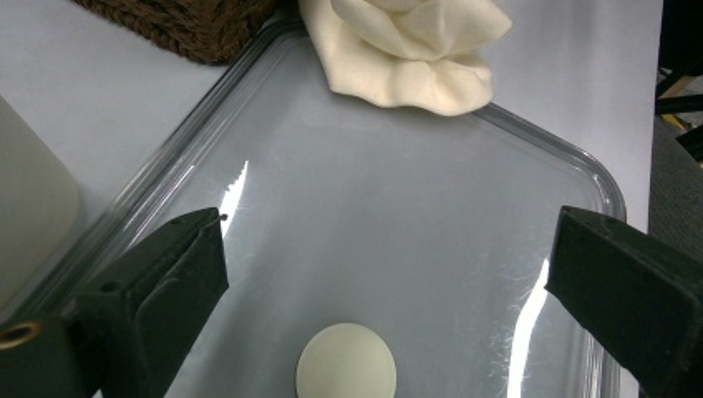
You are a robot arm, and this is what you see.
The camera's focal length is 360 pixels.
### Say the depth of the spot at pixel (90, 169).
138 millimetres

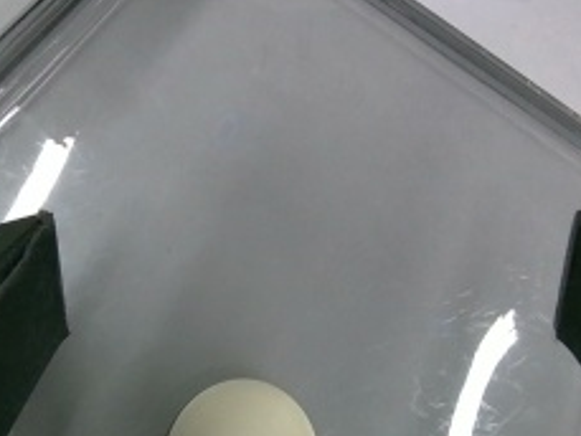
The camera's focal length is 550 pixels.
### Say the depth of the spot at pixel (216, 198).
142 millimetres

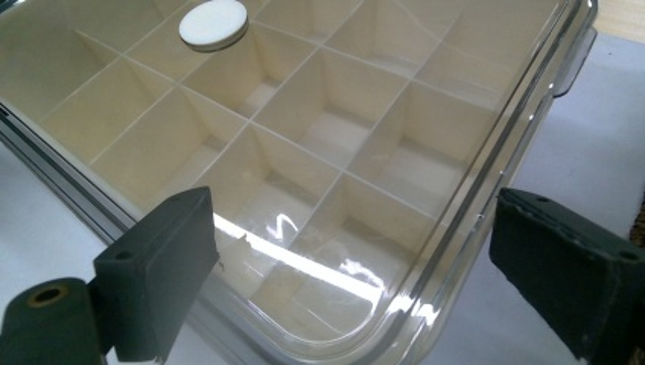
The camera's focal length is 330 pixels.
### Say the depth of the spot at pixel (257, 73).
238 millimetres

